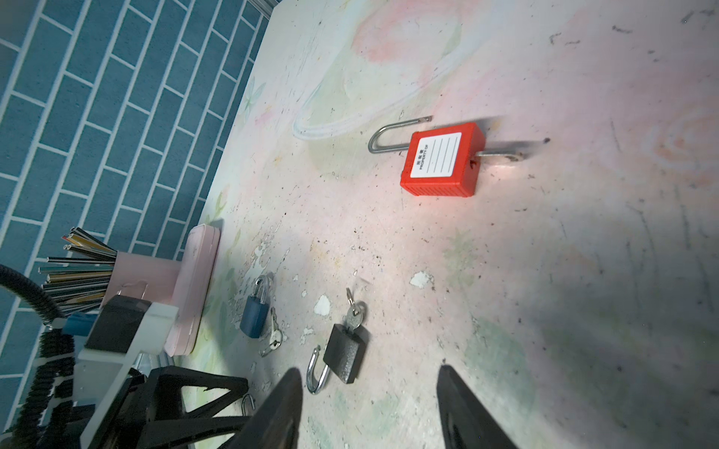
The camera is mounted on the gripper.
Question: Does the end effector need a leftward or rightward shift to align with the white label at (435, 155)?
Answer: Right

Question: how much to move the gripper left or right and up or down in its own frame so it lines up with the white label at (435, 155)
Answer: Right by 4.7 cm; up by 5.7 cm

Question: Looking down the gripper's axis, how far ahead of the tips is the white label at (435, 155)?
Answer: About 10.5 cm

